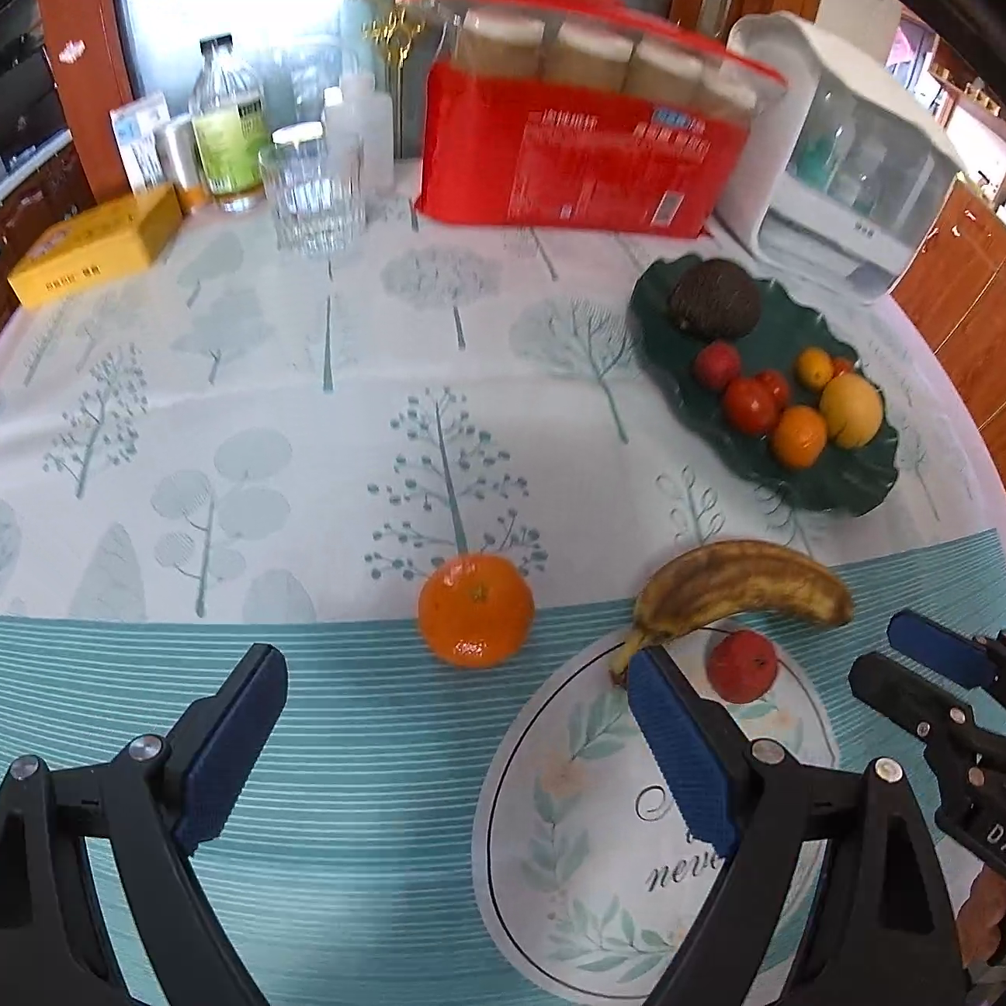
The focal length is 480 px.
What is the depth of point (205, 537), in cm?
21.9
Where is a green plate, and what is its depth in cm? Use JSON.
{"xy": [852, 482], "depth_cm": 24.0}
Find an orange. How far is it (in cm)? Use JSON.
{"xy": [477, 608], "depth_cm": 17.6}
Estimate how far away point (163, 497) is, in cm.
22.7
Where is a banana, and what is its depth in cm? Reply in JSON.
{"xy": [719, 580], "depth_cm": 18.7}
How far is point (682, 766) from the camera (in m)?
0.079
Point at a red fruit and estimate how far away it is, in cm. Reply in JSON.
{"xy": [740, 667], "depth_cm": 17.6}
